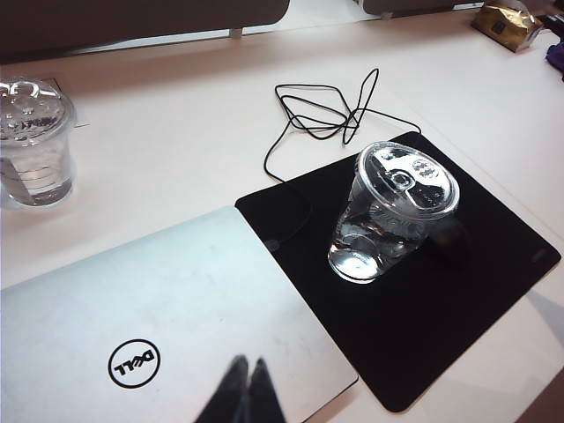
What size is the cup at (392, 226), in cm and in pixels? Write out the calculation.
True span: about 14.5 cm
Edges: (377, 276), (417, 150)
Apparent span = sqrt((417 - 377)^2 + (276 - 150)^2) = 132 px
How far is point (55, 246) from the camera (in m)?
0.405
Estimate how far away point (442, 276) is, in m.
0.485
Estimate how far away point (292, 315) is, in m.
0.392
